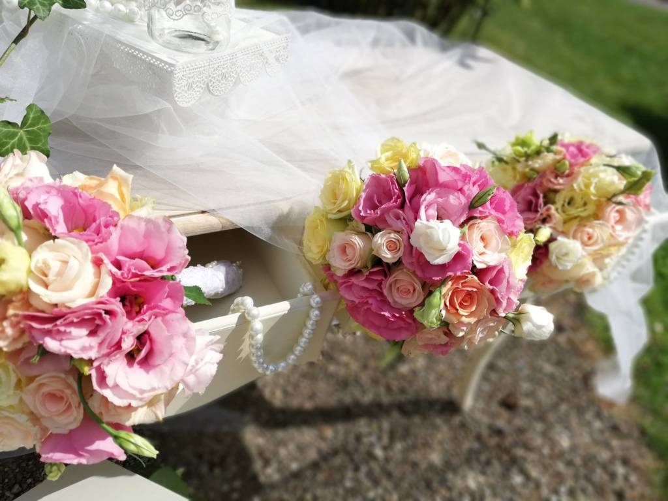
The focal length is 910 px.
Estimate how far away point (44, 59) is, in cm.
87.6
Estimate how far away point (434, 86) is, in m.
1.268
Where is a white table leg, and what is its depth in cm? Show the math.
Pixel: (475, 373)
Edge pixels: (459, 406), (501, 334)
Size in the image = sqrt((501 - 459)**2 + (406 - 334)**2) = 83 px
Actual size ~ 13.4 cm
Depth = focal length * actual size / size in the image = 910 * 13.4 / 83 = 146.9 cm
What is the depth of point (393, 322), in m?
0.831
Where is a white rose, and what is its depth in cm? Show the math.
Pixel: (65, 275)
Edge pixels: (29, 274), (111, 276)
Size in the image = sqrt((111 - 29)**2 + (276 - 274)**2) = 82 px
Actual size ~ 6.2 cm
Depth = focal length * actual size / size in the image = 910 * 6.2 / 82 = 68.8 cm
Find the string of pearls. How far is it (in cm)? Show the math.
Pixel: (259, 331)
Edge pixels: (250, 346), (322, 304)
Size in the image = sqrt((322 - 250)**2 + (346 - 304)**2) = 83 px
Actual size ~ 7.9 cm
Depth = focal length * actual size / size in the image = 910 * 7.9 / 83 = 86.6 cm
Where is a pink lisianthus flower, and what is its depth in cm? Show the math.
Pixel: (66, 211)
Edge pixels: (12, 192), (112, 226)
Size in the image = sqrt((112 - 12)**2 + (226 - 192)**2) = 106 px
Actual size ~ 8.3 cm
Depth = focal length * actual size / size in the image = 910 * 8.3 / 106 = 71.3 cm
